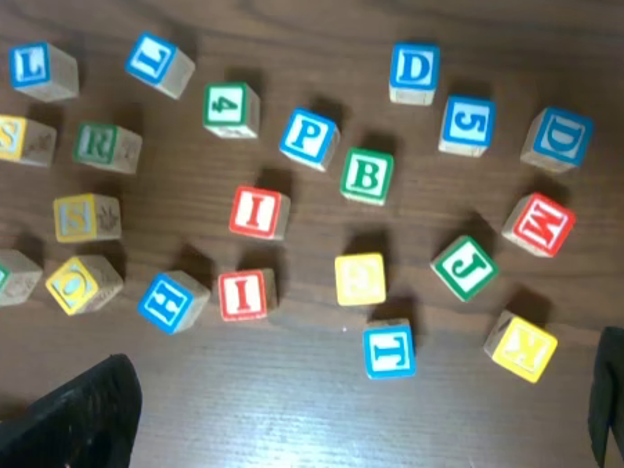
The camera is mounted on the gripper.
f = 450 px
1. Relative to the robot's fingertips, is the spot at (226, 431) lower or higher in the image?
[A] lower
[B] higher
A
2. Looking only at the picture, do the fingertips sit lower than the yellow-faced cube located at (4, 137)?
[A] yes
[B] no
A
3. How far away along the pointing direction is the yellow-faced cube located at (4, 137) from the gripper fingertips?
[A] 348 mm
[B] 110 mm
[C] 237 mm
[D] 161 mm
C
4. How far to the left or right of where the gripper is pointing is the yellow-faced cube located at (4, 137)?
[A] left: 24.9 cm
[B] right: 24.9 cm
A
